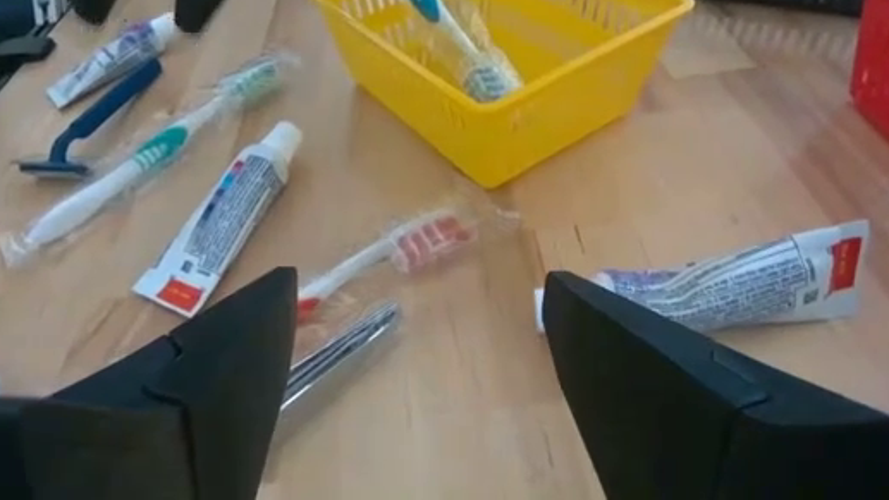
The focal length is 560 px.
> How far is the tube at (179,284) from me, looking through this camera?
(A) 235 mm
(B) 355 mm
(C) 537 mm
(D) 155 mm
A
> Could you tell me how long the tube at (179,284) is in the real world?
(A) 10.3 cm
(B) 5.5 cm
A
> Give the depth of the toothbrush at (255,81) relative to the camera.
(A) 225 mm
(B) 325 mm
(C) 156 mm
B
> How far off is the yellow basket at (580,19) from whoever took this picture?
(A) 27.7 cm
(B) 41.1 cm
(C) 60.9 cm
A
